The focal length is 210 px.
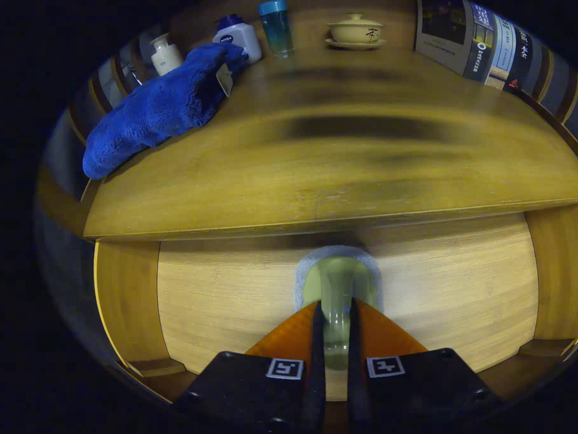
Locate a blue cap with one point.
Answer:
(228,22)

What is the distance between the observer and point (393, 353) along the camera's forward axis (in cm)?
6.1

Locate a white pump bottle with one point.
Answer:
(165,54)

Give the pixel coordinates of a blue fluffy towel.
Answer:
(162, 110)

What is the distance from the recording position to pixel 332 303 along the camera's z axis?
0.124 meters

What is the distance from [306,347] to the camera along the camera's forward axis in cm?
7.9

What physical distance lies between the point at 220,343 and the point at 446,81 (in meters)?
0.398

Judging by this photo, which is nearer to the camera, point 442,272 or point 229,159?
point 229,159

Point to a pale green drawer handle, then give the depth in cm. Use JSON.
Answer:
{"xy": [336, 291], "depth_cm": 13.0}

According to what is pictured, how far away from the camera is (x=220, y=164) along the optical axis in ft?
0.358

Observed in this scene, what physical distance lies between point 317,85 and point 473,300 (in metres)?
0.275

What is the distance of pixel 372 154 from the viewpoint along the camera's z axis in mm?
89

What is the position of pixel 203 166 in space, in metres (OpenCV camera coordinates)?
(-0.052, -0.034, 0.113)

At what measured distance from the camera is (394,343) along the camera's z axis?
0.227 ft

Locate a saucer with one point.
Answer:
[355,45]

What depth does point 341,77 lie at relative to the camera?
0.444 feet

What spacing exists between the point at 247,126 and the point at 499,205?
153 mm

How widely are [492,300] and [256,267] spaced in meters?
0.264

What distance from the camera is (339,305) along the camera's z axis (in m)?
0.122

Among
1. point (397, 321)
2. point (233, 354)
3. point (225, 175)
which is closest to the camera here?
point (233, 354)

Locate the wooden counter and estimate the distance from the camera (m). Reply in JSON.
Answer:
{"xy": [337, 170], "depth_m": 0.089}

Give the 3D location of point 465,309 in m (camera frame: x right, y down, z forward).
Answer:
(0.169, 0.109, 0.132)
